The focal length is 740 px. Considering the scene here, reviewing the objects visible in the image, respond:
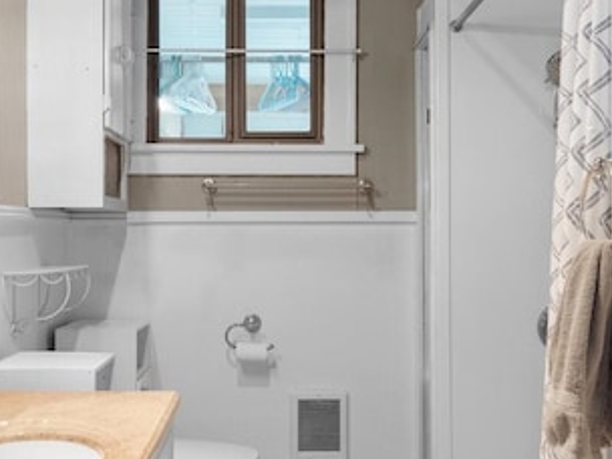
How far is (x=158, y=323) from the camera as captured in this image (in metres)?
2.98

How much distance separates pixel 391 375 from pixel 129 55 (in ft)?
5.38

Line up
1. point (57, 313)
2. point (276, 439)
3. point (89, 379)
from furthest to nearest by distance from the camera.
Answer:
point (276, 439), point (57, 313), point (89, 379)

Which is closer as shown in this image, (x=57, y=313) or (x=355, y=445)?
(x=57, y=313)

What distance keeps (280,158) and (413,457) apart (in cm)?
134

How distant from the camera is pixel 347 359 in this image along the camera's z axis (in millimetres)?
3037

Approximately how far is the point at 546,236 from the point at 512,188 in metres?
0.21

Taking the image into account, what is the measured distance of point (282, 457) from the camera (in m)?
3.02

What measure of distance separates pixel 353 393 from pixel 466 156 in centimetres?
108

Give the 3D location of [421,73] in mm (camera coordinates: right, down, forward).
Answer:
(466, -631, 3000)

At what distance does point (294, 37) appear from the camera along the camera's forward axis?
3086 mm

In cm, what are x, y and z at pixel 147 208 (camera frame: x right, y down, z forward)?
(-64, -9, 298)

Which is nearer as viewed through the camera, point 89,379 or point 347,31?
point 89,379

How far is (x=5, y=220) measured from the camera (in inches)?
84.9

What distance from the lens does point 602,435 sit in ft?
3.77

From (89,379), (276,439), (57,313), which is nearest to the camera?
(89,379)

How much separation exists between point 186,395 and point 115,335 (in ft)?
1.59

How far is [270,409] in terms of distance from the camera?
3.02 meters

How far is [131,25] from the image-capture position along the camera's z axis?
294 cm

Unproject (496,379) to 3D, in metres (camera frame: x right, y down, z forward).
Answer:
(0.67, 0.53, 2.63)

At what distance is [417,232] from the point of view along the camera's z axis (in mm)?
3007

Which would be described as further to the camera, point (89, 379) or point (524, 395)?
point (524, 395)

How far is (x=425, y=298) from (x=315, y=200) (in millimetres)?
592
